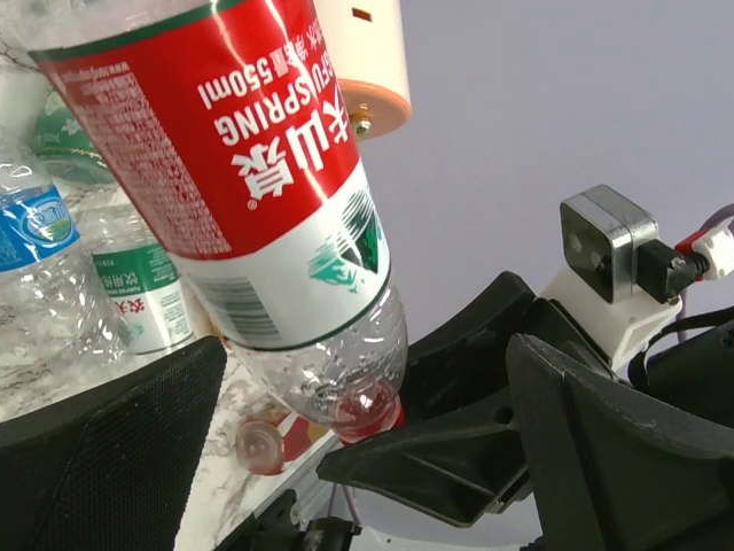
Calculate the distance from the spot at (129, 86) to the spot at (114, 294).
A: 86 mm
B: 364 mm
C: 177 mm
B
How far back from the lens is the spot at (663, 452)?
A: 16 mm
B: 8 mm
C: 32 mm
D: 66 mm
D
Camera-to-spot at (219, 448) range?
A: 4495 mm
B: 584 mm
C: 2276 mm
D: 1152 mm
B
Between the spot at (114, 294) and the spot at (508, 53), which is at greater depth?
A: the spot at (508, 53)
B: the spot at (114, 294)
A
